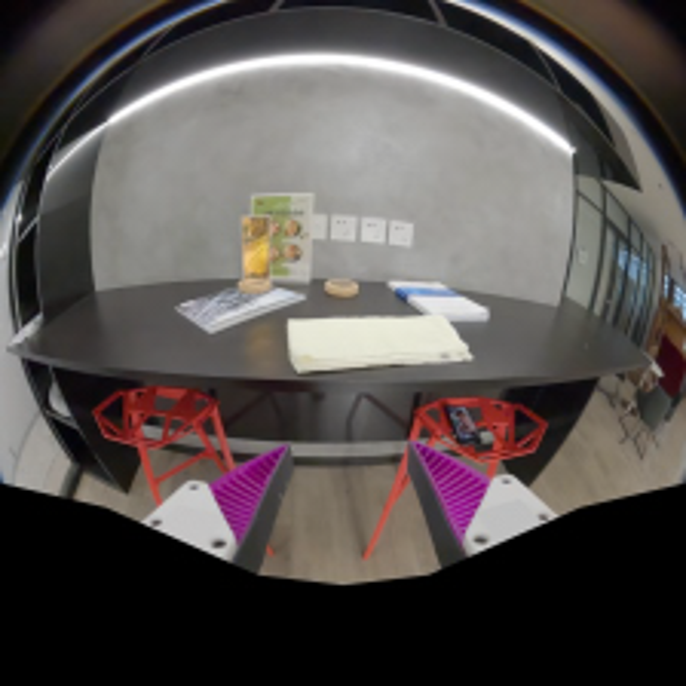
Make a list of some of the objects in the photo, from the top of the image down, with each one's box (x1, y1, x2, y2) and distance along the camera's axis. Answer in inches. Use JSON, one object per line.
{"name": "magazine", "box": [251, 193, 315, 282], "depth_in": 30.8}
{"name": "white wall socket", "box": [331, 214, 358, 242], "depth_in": 34.1}
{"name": "white wall socket", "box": [312, 214, 328, 239], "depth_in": 33.5}
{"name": "white wall socket", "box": [361, 217, 386, 245], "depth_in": 34.4}
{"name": "white wall socket", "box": [389, 220, 413, 248], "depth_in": 35.0}
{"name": "wooden ring", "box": [325, 279, 358, 297], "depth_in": 30.8}
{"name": "blue and white book", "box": [389, 282, 490, 322], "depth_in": 30.6}
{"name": "magazine", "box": [178, 288, 306, 334], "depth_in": 25.2}
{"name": "cream folded cloth", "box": [288, 315, 472, 374], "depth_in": 20.1}

